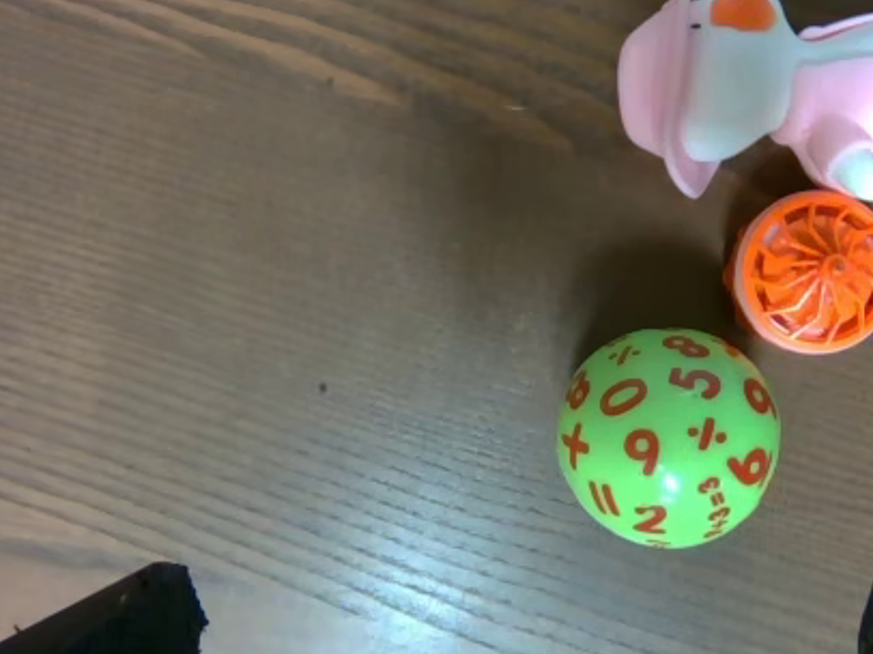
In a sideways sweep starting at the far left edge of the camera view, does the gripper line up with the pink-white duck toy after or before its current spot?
after

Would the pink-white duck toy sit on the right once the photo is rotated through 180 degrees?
no

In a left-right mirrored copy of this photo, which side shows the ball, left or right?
left

